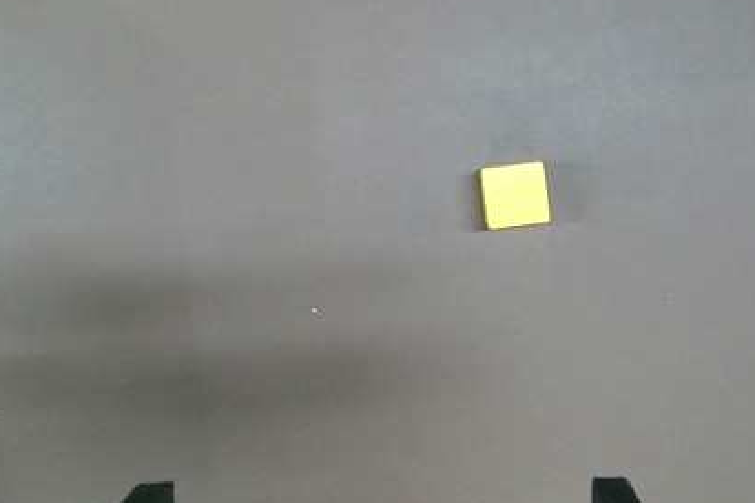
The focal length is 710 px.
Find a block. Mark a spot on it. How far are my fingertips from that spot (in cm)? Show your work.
Where the fingertips would meet: pixel (384, 492), depth ≈ 16.4 cm
Block: pixel (513, 192), depth ≈ 57.4 cm
Ahead = object depth − fingertip depth = 57.4 − 16.4 = 41.0 cm
Right of the fingertips ≈ 7.7 cm
Down from the fingertips ≈ -9.5 cm
Straight-line distance = √(ahead² + right² + down²) = √(41.0² + 7.7² + (-9.5)²) = 42.8 cm
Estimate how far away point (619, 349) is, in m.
0.619
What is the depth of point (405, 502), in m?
0.637
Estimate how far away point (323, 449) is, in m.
0.634
